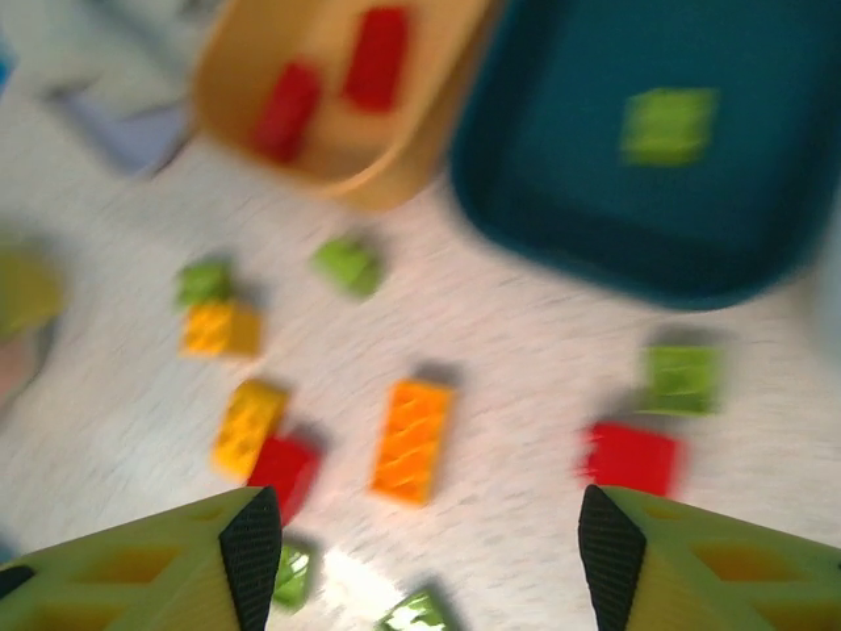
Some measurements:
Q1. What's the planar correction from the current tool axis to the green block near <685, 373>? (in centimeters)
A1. right 12.2 cm and down 5.7 cm

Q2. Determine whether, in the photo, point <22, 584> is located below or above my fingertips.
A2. below

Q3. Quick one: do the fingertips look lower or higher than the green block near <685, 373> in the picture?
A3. lower

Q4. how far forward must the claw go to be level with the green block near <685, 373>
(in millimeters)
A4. 137 mm

